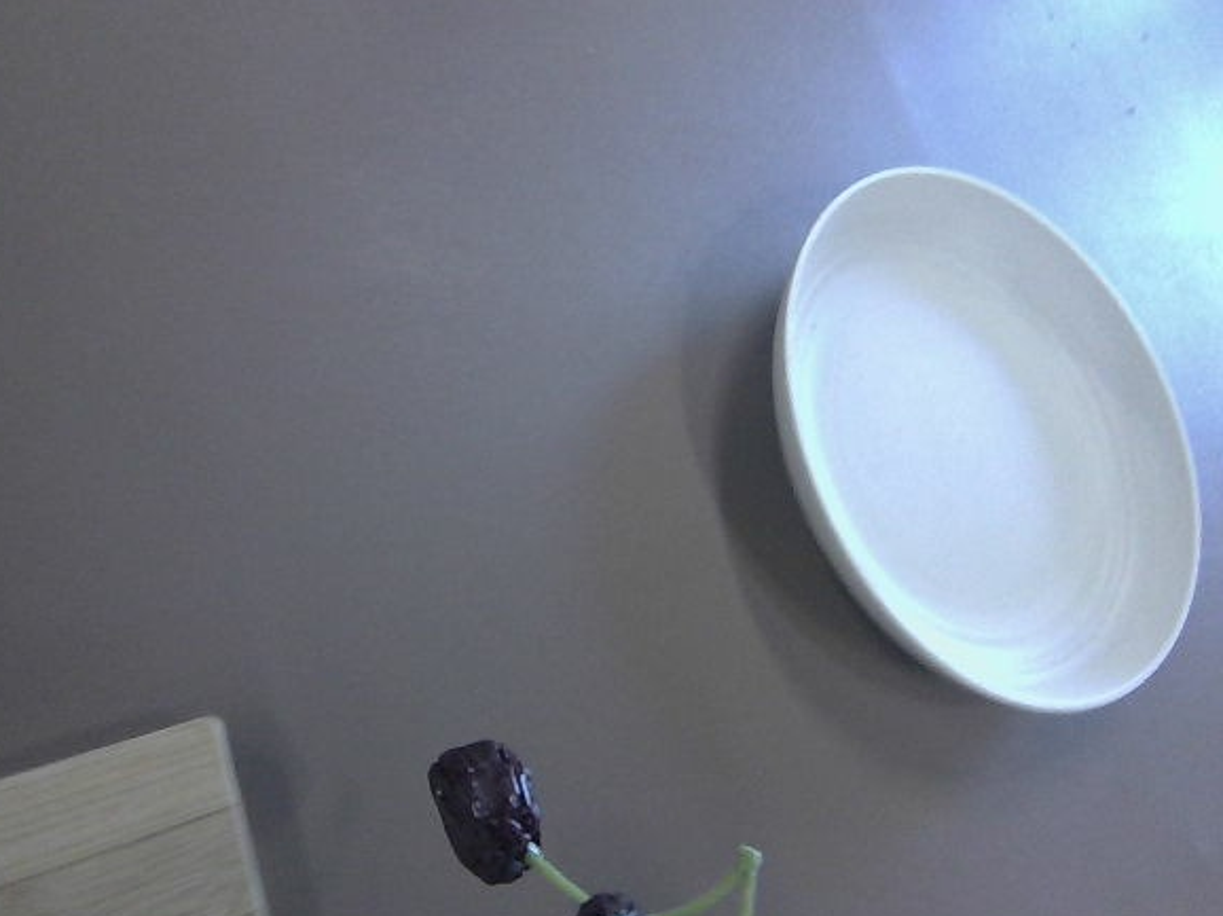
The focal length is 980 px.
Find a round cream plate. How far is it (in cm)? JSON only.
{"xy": [991, 441], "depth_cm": 37.4}
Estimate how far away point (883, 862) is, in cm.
30.3
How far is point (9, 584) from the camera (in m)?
0.223
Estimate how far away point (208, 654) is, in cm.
23.7
